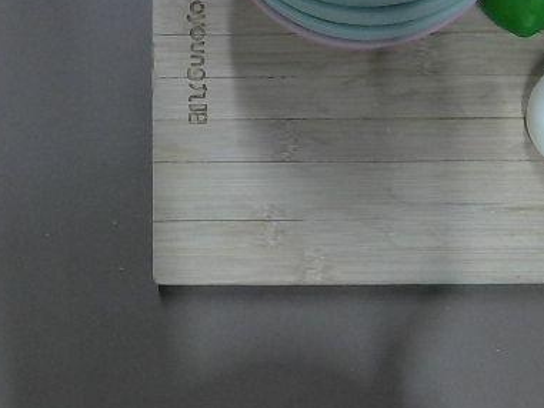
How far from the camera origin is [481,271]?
1.145 feet

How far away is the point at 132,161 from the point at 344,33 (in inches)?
5.67

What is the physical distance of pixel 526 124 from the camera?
34.7cm

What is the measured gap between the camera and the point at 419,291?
35.8cm

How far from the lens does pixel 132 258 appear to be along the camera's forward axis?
0.357m

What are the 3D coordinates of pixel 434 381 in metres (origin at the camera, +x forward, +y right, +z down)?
(0.358, 0.087, 0.095)

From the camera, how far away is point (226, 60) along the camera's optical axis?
1.139ft

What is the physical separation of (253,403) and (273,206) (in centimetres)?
10.7

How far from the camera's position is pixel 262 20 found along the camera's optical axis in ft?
1.138

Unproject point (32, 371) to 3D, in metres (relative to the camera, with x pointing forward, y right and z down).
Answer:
(0.357, -0.130, 0.091)

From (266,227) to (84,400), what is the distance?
136 millimetres

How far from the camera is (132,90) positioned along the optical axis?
0.357m

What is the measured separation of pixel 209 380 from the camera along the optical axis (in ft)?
1.173

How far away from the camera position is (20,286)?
35.7 cm

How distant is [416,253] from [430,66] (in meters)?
0.099

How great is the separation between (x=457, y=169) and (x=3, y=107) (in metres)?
0.247

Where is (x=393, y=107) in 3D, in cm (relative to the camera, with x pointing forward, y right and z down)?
(34.8, 6.4, -5.1)

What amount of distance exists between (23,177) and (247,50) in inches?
5.52
